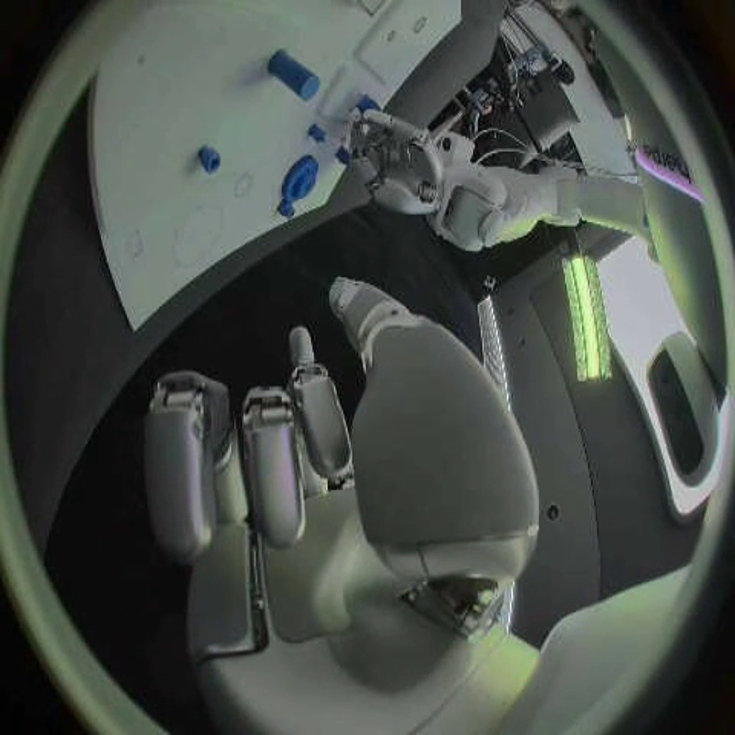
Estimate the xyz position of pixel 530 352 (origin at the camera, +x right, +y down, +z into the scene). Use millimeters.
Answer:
(1529, -101, 1502)

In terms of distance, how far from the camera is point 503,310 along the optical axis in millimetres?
2085

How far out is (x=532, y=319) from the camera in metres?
1.638

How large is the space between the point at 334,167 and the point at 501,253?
270.3 cm

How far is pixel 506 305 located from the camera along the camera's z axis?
81.71 inches

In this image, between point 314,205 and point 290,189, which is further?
point 314,205

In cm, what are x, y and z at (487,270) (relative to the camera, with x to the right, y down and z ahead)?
(163.7, -100.4, 228.4)

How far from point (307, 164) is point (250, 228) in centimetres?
10.4

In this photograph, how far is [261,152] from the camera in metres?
0.151

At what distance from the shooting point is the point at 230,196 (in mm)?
162

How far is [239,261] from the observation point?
0.279 metres

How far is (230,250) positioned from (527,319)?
239.8 cm

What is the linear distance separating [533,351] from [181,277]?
7.173 ft

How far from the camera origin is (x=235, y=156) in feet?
0.420

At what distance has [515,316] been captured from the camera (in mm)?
1867

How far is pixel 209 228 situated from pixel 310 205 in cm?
23.4

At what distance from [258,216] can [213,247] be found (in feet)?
0.240

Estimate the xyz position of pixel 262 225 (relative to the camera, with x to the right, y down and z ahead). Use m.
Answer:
(-0.146, -0.167, 0.259)

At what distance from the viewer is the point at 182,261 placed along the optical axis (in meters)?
0.157
